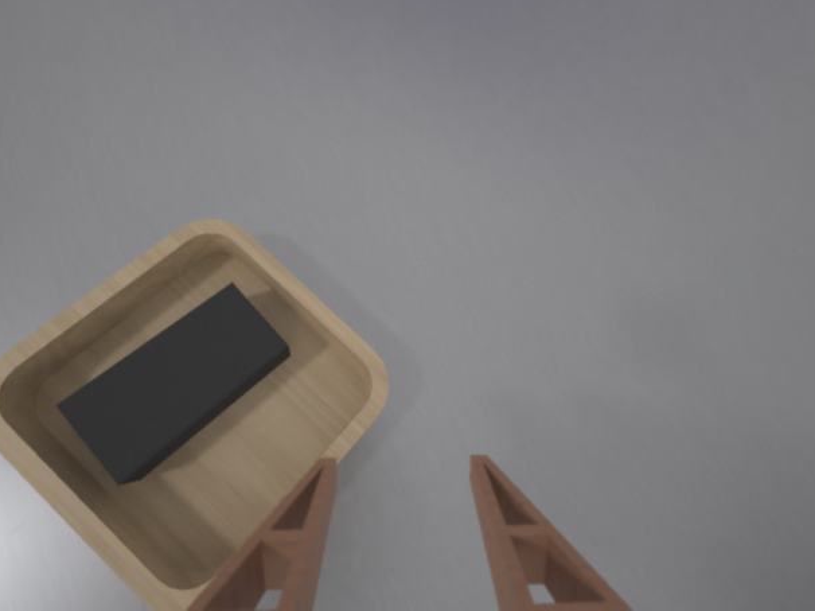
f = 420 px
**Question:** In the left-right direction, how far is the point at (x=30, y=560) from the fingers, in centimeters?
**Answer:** left: 13.5

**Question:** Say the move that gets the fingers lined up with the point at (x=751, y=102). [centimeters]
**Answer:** right: 28.2; up: 13.7

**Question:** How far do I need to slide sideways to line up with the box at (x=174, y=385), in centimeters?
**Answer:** left: 8.6

